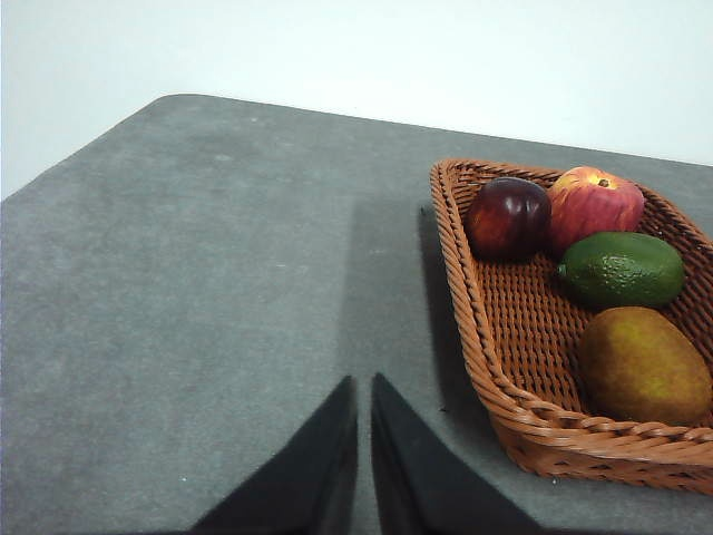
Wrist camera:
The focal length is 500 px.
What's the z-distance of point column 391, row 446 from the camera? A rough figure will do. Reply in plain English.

From where the picture was taken, point column 391, row 446 is about 0.09 m away.

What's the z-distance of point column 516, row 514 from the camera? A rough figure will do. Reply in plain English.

From where the picture was taken, point column 516, row 514 is about 0.07 m away.

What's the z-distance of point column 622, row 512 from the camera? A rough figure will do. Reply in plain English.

From where the picture was taken, point column 622, row 512 is about 0.24 m away.

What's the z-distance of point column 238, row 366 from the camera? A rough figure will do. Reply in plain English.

From where the picture was taken, point column 238, row 366 is about 0.28 m away.

